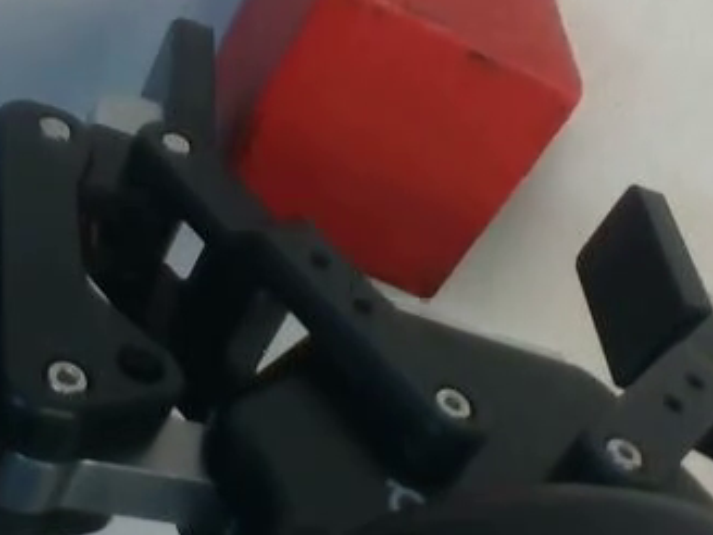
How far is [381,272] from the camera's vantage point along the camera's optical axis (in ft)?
0.794

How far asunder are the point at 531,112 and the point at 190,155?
6.2 centimetres

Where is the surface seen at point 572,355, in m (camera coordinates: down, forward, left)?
(0.022, 0.328, -0.053)

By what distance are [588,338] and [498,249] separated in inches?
1.41

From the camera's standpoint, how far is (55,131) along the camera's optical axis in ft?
0.616

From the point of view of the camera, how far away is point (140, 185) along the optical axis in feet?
0.632

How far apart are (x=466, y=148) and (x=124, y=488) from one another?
3.91 inches

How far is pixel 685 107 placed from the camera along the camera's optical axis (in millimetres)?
285

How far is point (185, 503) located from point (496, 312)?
6.83 inches

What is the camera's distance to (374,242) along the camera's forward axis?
0.238 meters

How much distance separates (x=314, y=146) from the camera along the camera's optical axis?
224 mm

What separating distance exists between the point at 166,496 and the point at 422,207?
95 millimetres

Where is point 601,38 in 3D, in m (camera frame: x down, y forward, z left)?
(-0.046, 0.273, -0.049)

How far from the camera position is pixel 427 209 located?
23.4cm

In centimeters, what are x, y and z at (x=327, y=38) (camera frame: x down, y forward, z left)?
(-3.6, 21.2, 0.5)

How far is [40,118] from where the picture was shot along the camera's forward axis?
0.189 m

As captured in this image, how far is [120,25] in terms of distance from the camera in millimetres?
266
